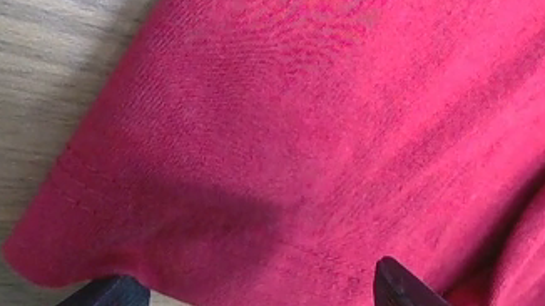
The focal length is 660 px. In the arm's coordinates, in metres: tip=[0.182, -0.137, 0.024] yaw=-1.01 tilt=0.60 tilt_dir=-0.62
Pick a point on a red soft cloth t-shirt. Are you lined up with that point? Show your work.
Red soft cloth t-shirt: pixel (485, 15)
Spot straight below the gripper: (226, 237)
Gap right in the image ≈ 0.074 m
Gap up in the image ≈ 0.040 m
Image right, in the arm's axes = (cos(yaw), sin(yaw)) = (cos(-1.01), sin(-1.01)) = (0.532, -0.847)
Image up, in the arm's axes = (-sin(yaw), cos(yaw)) = (0.847, 0.532)
Move = gap right * image right + gap up * image up = 0.074 * (0.532, -0.847) + 0.040 * (0.847, 0.532) = (0.073, -0.041) m
Goal = tip + move = (0.182, -0.137) + (0.073, -0.041) = (0.255, -0.178) m
Length of the move = sqrt(0.073^2 + (-0.041)^2) = 0.084 m
Lined up (within 0.02 m)? 0.084 >= 0.02, so no
